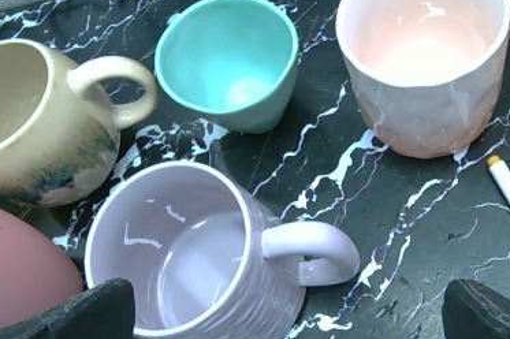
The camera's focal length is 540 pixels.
From the camera's view, which of left or right makes the statement 'the tan cup located at (58, 153) lies to the ___ of the teal cup located at (227, 52)' untrue?
right
Which way would you flick the teal cup located at (227, 52), left or right from the camera's view, to widen its gap to the tan cup located at (58, 153)?
right
If a waterline drawn on the image rose steadily from its bottom edge, which of the teal cup located at (227, 52) or the tan cup located at (58, 153) would it reach first?
the tan cup
